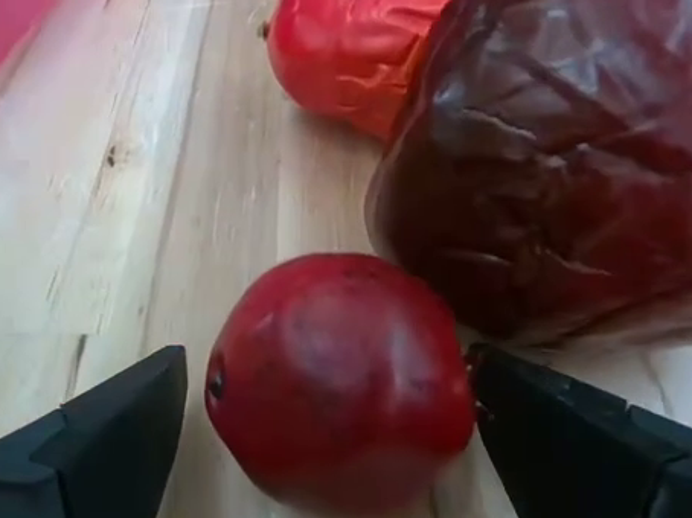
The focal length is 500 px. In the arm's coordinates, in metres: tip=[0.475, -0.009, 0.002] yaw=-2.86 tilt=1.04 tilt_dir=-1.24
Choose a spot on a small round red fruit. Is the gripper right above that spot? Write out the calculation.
Small round red fruit: at (340, 374)
Spot straight below the gripper: (333, 365)
Gap right in the picture ≈ 0.000 m
Gap up in the picture ≈ -0.018 m
Picture right, in the arm's axes = (cos(yaw), sin(yaw)) = (cos(-2.86), sin(-2.86)) = (-0.961, -0.278)
Picture up, in the arm's axes = (-sin(yaw), cos(yaw)) = (0.278, -0.961)
Move = gap right × picture right + gap up × picture up = 0.000 × (-0.961, -0.278) + (-0.018) × (0.278, -0.961) = (-0.005, 0.017) m
Target = tip + move = (0.475, -0.009) + (-0.005, 0.017) = (0.470, 0.008) m
Distance to move = √((-0.005)² + 0.017²) = 0.018 m
Lined up (within 0.02 m)? 0.018 < 0.02, so yes
